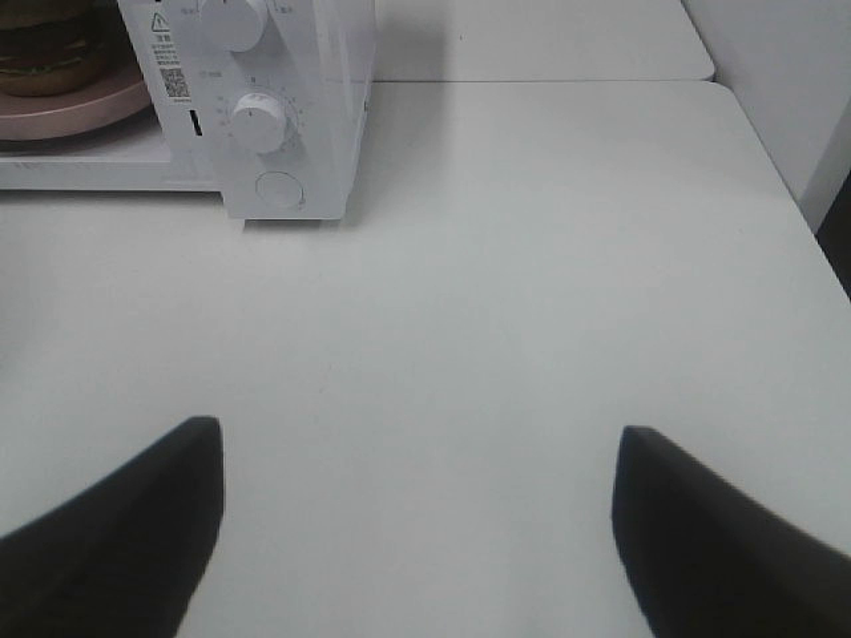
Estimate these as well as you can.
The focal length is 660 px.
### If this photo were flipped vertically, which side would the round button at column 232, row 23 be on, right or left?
Left.

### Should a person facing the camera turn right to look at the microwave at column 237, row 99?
Yes.

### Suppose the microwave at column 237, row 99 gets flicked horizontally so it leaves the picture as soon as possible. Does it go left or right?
Left.

